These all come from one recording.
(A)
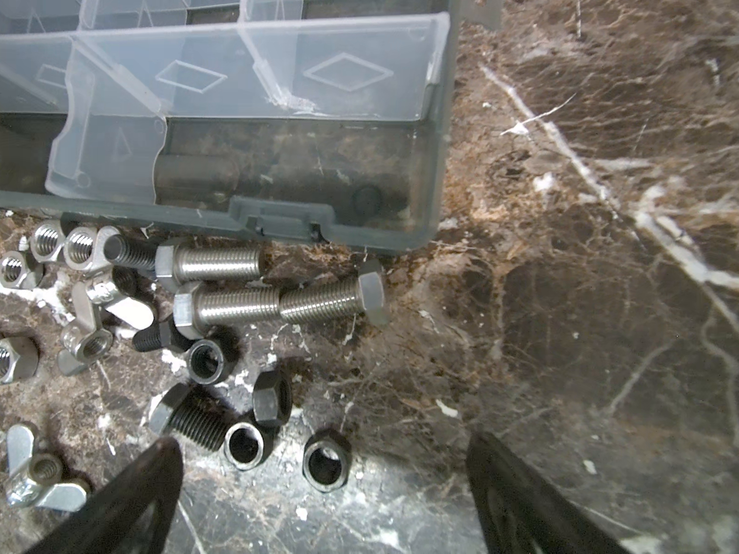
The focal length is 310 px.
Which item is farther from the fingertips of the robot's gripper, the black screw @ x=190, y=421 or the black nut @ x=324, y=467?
The black screw
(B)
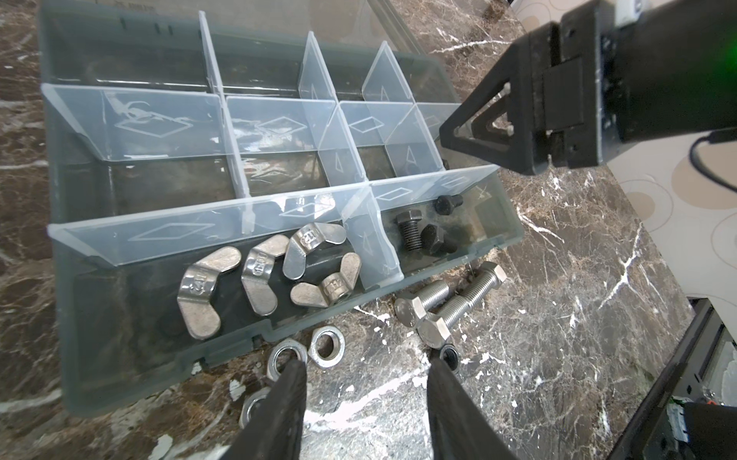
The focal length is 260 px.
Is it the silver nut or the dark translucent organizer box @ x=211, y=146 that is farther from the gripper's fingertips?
The dark translucent organizer box
